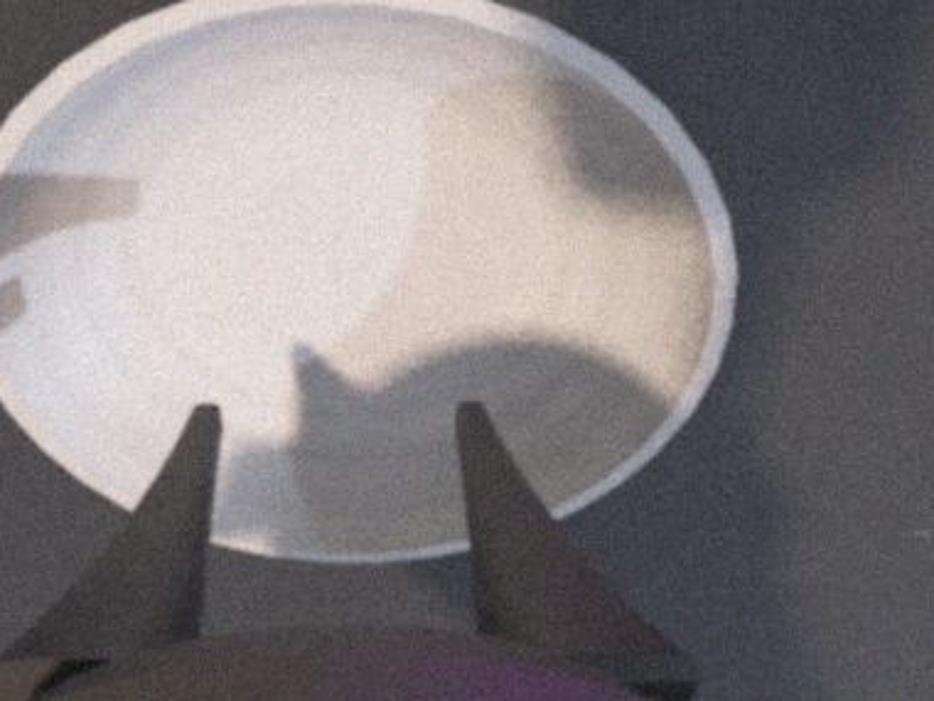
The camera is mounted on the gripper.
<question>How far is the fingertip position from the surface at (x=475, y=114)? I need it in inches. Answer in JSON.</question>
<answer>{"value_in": 2.0}</answer>
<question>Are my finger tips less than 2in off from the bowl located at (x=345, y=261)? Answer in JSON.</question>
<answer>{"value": true}</answer>
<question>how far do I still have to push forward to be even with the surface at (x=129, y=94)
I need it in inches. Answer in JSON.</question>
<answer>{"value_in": 0.8}</answer>
